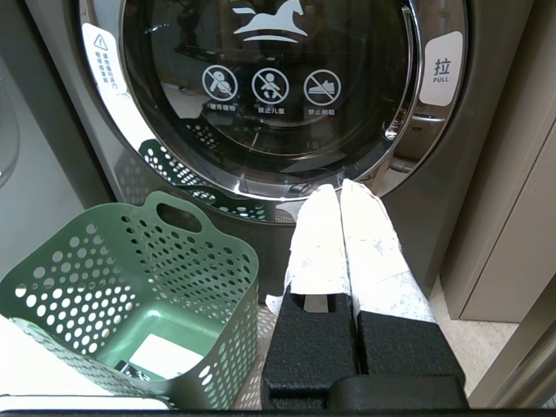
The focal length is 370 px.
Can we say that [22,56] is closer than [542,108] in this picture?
No

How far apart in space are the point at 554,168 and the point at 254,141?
1.555ft

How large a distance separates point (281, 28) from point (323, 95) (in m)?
0.109

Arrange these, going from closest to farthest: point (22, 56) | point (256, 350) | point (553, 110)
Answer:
point (553, 110), point (22, 56), point (256, 350)

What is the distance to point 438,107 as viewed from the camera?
52.4cm

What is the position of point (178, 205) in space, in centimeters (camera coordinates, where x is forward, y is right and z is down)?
(68.9, -17.8, -0.6)

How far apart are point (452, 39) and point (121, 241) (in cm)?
70.8

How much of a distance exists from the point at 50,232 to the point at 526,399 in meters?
0.908

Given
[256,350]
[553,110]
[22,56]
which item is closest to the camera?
[553,110]

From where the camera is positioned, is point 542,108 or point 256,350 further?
point 256,350

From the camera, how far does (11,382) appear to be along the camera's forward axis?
83.3cm

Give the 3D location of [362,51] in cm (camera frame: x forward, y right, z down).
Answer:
(49.9, 11.4, -21.2)

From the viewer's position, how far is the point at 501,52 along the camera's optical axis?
1.572ft

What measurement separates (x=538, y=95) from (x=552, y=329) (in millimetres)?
379

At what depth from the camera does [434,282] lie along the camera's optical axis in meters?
0.855

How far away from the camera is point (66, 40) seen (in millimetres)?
546

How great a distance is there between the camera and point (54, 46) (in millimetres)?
575

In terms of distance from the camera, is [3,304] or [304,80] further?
[3,304]

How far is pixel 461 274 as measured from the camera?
0.797m

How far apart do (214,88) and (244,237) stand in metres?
0.312

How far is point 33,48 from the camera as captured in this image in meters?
0.611

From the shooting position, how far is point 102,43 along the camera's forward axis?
0.534m

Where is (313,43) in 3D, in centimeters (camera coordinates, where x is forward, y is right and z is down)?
(50.1, 4.6, -22.1)
